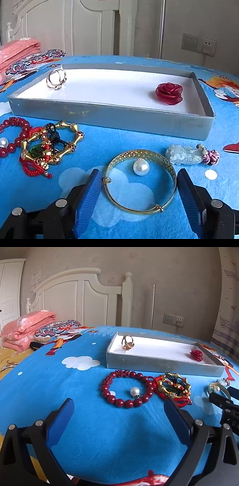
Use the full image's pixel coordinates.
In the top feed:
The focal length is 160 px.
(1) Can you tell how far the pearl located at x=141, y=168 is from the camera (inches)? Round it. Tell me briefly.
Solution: The camera is 5 in from the pearl located at x=141, y=168.
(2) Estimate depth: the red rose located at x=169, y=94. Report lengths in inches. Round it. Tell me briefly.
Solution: I'd estimate 9 in.
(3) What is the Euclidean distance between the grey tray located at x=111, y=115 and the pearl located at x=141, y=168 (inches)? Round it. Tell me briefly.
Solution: About 3 in.
